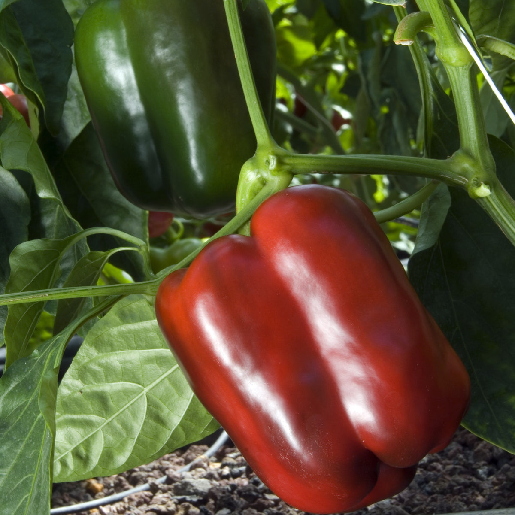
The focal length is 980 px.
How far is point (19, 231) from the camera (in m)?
0.392
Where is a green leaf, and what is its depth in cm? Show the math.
Position in the image: (123, 397)
Edge pixels: (98, 474), (149, 303)
Span in pixels = √((149 - 98)² + (474 - 303)²) = 178 px
True span ≈ 7.0 cm
Distance = focal length · true span / span in pixels = 980 · 7.0 / 178 = 38.5 cm
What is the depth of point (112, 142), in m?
0.415
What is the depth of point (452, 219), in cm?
37.2
